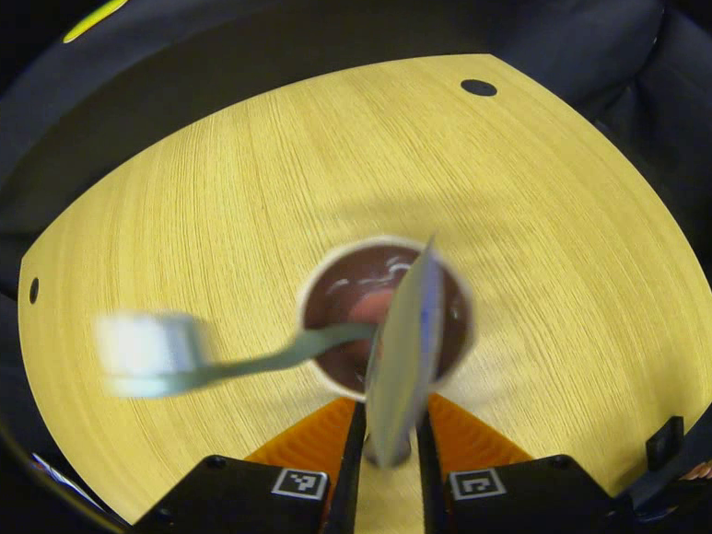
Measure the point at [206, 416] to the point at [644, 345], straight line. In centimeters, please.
~38 centimeters

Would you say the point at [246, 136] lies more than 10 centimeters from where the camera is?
Yes

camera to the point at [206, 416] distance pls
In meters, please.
~0.18 meters

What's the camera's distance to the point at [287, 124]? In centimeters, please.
~27 centimeters

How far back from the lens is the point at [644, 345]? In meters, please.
~0.16 meters

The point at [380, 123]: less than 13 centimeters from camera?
No

